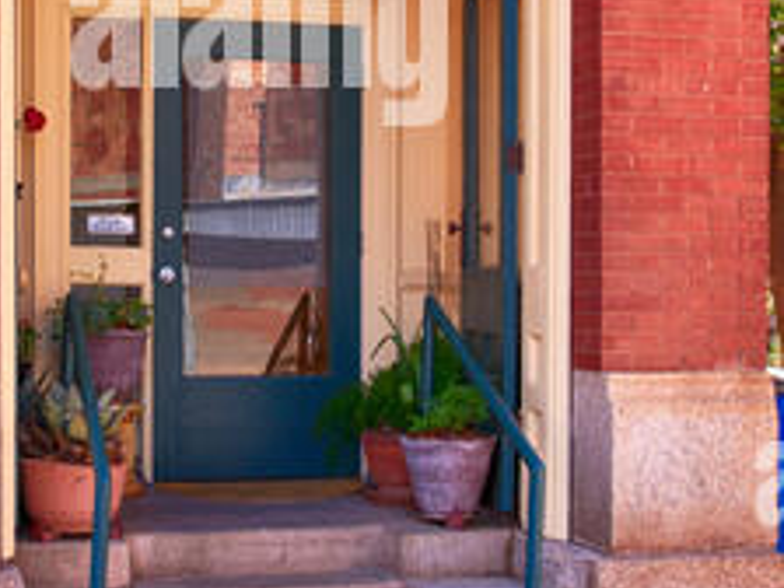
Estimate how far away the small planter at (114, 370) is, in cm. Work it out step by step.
Edges: (123, 328), (123, 403)
Real size ≈ 31.6 cm
Size in the image = 403 - 328 = 75 px
Focal length ≈ 1630 px
Distance from the camera = focal length * real size / size in the image = 1630 * 31.6 / 75 = 686.8 cm
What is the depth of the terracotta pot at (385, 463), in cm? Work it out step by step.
Edges: (380, 429), (389, 505)
Real size ≈ 30.8 cm
Size in the image = sqrt((389 - 380)^2 + (505 - 429)^2) = 77 px
Distance from the camera = focal length * real size / size in the image = 1630 * 30.8 / 77 = 652.0 cm
